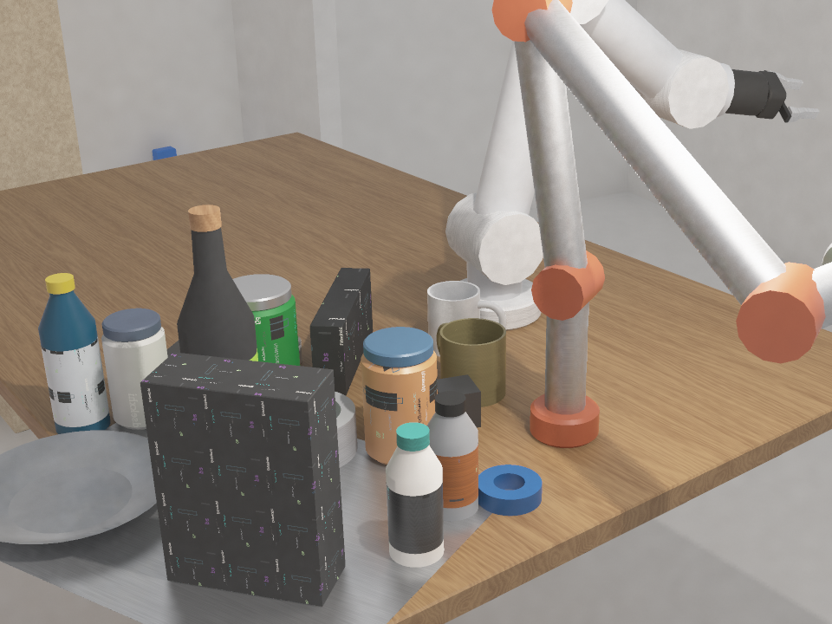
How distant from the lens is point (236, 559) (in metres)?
1.014

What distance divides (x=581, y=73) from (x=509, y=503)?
42.1 cm

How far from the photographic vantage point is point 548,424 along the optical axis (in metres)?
1.240

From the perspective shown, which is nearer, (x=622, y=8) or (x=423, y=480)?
(x=423, y=480)

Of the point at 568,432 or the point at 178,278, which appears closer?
the point at 568,432

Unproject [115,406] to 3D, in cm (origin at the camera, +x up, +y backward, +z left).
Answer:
(-10.8, -130.3, 34.4)

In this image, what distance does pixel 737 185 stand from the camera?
4.400m

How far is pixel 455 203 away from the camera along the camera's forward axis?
2.046 metres

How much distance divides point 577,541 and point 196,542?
36.4 centimetres

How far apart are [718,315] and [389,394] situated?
0.592 metres

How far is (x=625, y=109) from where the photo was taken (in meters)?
0.986

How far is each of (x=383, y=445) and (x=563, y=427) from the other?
0.197 m

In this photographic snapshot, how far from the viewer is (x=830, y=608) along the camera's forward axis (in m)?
2.395

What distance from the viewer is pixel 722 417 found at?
1.302 metres

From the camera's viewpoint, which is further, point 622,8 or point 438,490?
point 622,8

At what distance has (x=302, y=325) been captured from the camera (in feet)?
5.150

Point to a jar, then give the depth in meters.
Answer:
[131,360], 1.270 meters

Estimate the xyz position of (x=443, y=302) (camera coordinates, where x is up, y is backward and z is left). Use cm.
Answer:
(1.3, -143.4, -3.4)
